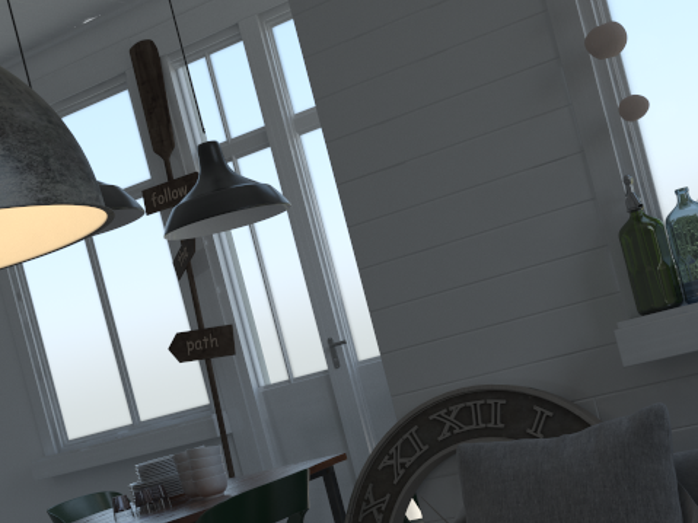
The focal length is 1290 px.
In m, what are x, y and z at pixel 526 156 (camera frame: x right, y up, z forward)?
(0.56, 0.32, 4.10)

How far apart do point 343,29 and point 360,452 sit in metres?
3.29

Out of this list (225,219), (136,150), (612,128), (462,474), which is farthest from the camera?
(136,150)

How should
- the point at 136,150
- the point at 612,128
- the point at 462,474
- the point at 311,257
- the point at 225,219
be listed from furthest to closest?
the point at 136,150, the point at 311,257, the point at 225,219, the point at 612,128, the point at 462,474

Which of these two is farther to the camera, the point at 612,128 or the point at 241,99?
the point at 241,99

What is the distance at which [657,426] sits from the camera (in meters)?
3.40

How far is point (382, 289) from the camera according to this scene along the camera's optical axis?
4365mm

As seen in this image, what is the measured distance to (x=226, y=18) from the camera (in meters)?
7.37

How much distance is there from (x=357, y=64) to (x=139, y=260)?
3797 mm

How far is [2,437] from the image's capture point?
8430mm

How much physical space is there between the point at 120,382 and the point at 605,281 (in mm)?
4633

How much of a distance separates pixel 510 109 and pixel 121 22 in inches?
165

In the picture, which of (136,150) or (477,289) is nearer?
(477,289)

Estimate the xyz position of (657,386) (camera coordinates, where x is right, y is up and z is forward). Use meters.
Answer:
(0.94, -0.38, 3.93)

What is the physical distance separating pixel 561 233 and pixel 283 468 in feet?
7.34

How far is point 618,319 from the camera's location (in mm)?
3977

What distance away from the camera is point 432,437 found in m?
4.23

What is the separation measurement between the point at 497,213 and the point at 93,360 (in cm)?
452

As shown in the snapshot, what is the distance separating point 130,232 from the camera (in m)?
7.89

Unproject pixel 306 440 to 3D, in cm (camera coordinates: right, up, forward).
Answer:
(-24, -103, 735)

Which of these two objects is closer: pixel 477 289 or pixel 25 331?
pixel 477 289

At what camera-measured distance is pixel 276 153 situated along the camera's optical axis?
7269 mm

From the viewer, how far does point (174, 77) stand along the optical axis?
7.62 meters
